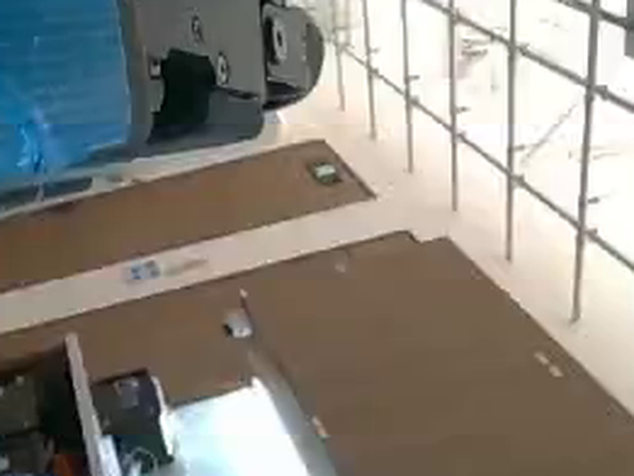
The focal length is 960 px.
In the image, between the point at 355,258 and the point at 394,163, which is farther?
the point at 394,163

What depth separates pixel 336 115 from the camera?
5665 millimetres

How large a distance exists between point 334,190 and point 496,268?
1.023 m

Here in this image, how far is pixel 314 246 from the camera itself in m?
4.395

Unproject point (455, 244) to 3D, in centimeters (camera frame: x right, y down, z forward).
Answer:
(57.9, 3.7, 427.9)

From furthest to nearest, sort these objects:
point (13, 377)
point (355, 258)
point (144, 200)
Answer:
1. point (144, 200)
2. point (355, 258)
3. point (13, 377)

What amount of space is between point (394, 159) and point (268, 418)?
2065 millimetres

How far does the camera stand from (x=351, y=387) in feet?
11.284

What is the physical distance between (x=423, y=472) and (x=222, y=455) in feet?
2.306

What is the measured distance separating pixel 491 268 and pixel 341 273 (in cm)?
62.2

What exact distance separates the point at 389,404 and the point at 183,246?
156.4 centimetres

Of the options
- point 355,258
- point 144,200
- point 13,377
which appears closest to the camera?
point 13,377

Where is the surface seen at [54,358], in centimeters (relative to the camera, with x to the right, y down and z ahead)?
(-103.1, 46.8, 364.3)

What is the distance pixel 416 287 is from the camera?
3.964 meters

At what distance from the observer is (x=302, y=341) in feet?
12.148

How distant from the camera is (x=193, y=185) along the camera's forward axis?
5.044 meters

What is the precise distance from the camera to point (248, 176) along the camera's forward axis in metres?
5.087

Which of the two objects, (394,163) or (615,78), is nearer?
(615,78)

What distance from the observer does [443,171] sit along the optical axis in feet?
16.086

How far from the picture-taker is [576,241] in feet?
13.393

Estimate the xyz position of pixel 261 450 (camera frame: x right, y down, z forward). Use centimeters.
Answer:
(-19.2, 73.8, 327.8)

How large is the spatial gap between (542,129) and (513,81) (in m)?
0.241

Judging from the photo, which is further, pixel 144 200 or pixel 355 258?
pixel 144 200
